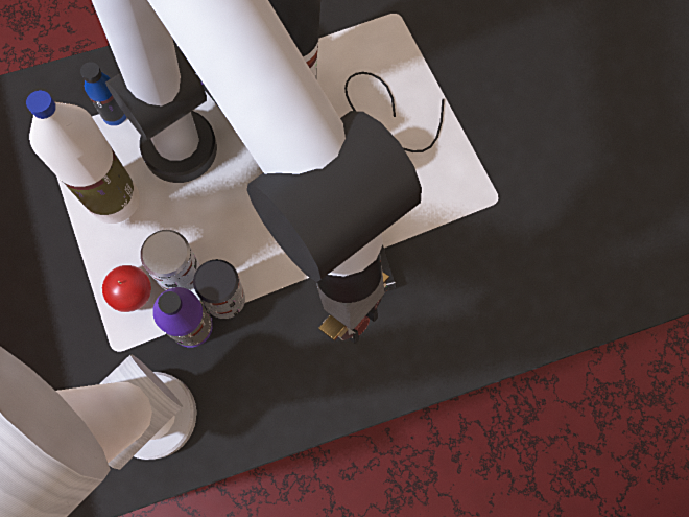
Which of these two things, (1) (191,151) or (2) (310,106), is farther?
(1) (191,151)

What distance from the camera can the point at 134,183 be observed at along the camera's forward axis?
98.6cm

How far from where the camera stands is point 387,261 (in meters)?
0.976

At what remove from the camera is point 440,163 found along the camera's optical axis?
3.481ft

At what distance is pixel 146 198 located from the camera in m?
1.001

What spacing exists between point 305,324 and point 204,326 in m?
0.168

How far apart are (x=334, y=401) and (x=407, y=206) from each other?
20.41 inches

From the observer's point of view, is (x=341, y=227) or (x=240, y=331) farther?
(x=240, y=331)

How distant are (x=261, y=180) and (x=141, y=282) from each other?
0.513 metres

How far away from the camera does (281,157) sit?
44.9 centimetres

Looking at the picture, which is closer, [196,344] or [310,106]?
[310,106]

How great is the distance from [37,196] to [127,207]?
173 millimetres

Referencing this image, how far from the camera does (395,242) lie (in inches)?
39.83

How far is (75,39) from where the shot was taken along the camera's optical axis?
80.66 inches

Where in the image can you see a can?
(169,259)

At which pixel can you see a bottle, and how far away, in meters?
(81, 158), 0.772 meters

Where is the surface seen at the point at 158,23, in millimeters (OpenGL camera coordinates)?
(-206, 261, -648)

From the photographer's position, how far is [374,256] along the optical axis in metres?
0.537

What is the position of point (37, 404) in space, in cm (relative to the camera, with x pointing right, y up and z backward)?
(-14.5, -6.9, -27.2)
